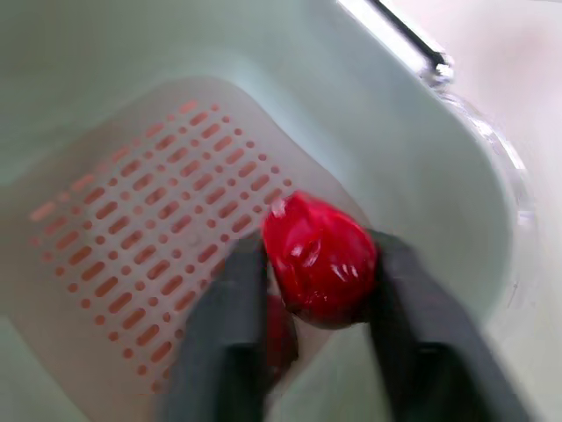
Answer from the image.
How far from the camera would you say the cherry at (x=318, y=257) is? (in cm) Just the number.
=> 7.1
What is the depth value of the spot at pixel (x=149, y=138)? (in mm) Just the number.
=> 157
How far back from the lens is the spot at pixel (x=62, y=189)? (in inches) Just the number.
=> 5.8
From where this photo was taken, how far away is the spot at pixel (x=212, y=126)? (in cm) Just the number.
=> 16.1
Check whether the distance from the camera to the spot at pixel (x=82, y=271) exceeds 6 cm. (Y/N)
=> Y
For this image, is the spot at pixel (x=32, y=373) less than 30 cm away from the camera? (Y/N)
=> Y
